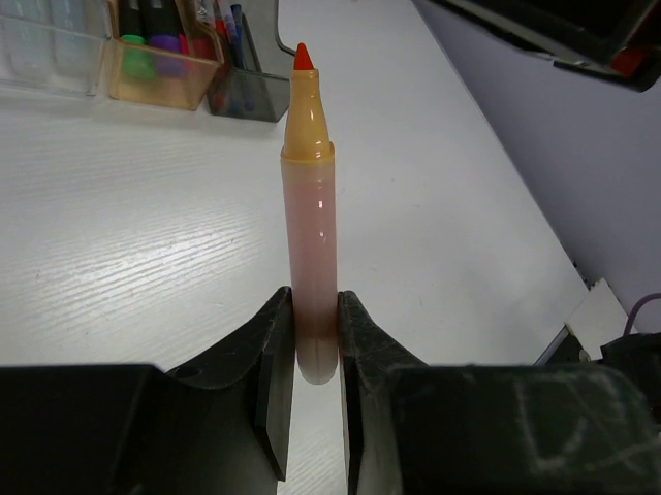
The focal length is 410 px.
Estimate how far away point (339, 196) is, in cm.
42.3
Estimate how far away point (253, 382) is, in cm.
6.6
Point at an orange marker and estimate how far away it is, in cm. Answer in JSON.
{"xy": [308, 152], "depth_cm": 9.8}
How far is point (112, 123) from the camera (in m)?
0.32
